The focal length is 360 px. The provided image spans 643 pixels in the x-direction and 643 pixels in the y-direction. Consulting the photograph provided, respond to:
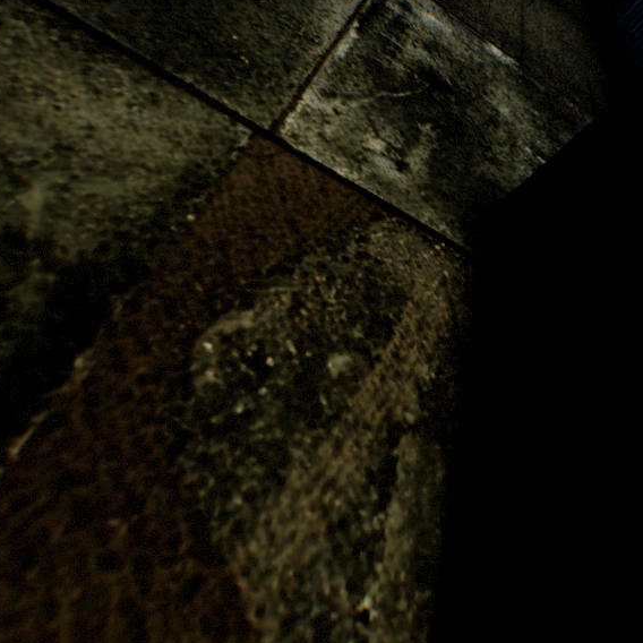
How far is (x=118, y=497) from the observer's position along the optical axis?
137 centimetres

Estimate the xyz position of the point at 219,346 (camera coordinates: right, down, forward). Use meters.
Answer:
(-0.49, 0.12, 1.75)

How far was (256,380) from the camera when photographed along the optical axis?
1.75 meters

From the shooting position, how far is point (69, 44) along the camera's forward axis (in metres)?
2.18

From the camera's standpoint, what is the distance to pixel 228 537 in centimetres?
144

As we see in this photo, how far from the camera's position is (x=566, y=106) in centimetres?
502

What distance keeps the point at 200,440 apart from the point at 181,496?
0.71ft

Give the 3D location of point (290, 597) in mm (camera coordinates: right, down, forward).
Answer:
(-122, 1089, 1436)

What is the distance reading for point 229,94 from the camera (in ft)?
8.27

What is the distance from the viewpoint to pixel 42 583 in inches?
47.4

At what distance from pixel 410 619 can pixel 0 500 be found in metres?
1.65

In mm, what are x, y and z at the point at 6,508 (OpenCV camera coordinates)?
(-1066, 634, 1245)

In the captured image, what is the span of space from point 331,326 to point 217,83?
192 centimetres

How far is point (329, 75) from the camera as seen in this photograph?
310 cm

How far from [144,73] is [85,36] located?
38 cm

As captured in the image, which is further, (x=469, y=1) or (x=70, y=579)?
(x=469, y=1)

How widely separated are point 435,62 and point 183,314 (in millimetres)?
4106

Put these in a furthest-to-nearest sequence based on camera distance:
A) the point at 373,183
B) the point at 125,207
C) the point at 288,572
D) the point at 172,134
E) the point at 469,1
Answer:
the point at 469,1 > the point at 373,183 > the point at 172,134 > the point at 125,207 > the point at 288,572

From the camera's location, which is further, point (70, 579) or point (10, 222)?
point (10, 222)

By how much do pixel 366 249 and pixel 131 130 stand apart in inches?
60.7

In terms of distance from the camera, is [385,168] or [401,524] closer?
[401,524]

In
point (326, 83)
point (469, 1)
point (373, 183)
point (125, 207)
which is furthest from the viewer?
point (469, 1)

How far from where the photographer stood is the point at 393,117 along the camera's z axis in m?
3.20
